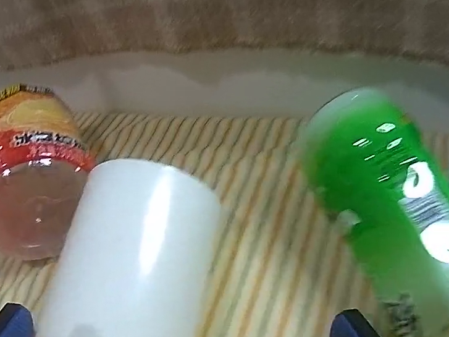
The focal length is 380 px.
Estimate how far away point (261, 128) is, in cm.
26.0
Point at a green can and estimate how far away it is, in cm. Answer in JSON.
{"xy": [423, 248], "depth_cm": 12.4}
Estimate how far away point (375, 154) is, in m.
0.151
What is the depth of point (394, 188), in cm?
14.0
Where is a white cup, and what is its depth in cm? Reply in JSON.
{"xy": [118, 317], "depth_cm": 14.2}
